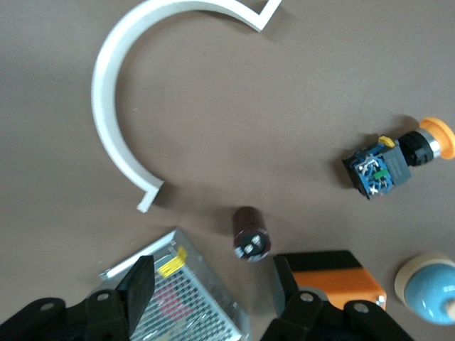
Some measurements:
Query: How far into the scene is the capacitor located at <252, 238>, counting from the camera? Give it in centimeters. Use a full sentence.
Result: The capacitor located at <252, 238> lies at roughly 21 centimeters from the camera.
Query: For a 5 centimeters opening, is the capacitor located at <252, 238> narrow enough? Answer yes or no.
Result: yes
